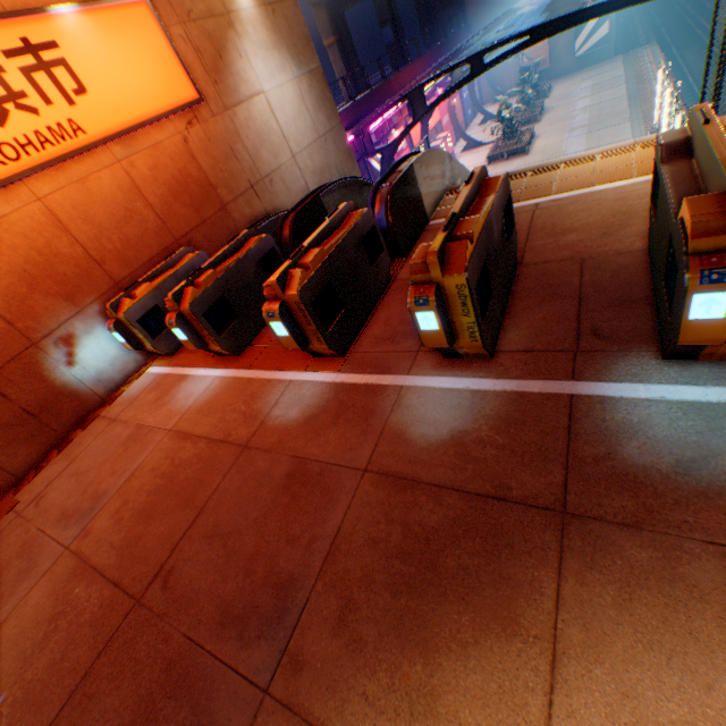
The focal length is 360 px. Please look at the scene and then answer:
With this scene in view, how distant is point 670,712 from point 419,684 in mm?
1116

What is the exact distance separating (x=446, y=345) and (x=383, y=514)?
148cm

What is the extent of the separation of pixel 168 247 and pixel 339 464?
6016 millimetres

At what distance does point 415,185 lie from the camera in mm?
5969

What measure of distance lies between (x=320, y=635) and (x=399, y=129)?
90.0ft

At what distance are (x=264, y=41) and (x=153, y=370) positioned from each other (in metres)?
8.50

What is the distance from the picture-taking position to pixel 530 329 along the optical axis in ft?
11.7

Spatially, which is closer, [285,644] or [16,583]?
[285,644]

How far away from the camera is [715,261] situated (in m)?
2.00

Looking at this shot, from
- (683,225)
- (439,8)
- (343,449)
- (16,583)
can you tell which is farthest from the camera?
(439,8)

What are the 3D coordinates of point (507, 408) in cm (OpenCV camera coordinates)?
(119, 38, 299)

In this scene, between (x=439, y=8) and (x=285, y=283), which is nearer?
(x=285, y=283)

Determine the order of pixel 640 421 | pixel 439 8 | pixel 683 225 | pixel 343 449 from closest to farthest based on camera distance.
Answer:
1. pixel 683 225
2. pixel 640 421
3. pixel 343 449
4. pixel 439 8

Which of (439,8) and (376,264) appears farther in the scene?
(439,8)

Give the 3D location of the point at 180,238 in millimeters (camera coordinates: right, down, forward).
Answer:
(-3605, -2459, 7188)

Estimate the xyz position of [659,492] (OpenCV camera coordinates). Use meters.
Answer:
(1.77, 0.77, 2.16)

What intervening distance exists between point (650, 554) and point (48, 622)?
4687 millimetres

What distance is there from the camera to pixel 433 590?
2242 mm

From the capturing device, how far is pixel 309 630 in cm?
235

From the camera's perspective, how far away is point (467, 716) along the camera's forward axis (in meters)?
1.79

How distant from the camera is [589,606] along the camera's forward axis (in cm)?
192

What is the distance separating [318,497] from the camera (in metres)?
3.07

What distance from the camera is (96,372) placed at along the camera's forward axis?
19.7 feet
